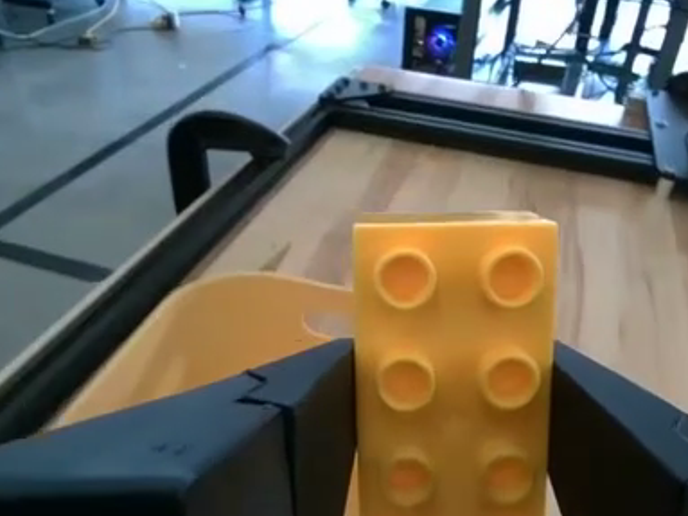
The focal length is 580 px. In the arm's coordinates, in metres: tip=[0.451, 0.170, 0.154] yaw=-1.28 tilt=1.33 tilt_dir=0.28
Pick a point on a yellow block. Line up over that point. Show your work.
Yellow block: at (455, 387)
Where the gripper would land: (447, 369)
Offset right in the picture ≈ 0.000 m
Offset up in the picture ≈ -0.015 m
Picture right, in the arm's axes = (cos(yaw), sin(yaw)) = (cos(-1.28), sin(-1.28)) = (0.287, -0.958)
Picture up, in the arm's axes = (-sin(yaw), cos(yaw)) = (0.958, 0.287)
Move = offset right * picture right + offset up * picture up = 0.000 * (0.287, -0.958) + (-0.015) * (0.958, 0.287) = (-0.014, -0.004) m
Target = tip + move = (0.451, 0.170) + (-0.014, -0.004) = (0.437, 0.166) m
Distance to move = sqrt((-0.014)^2 + (-0.004)^2) = 0.015 m
Lined up already (within 0.02 m)? 0.015 < 0.02, so yes
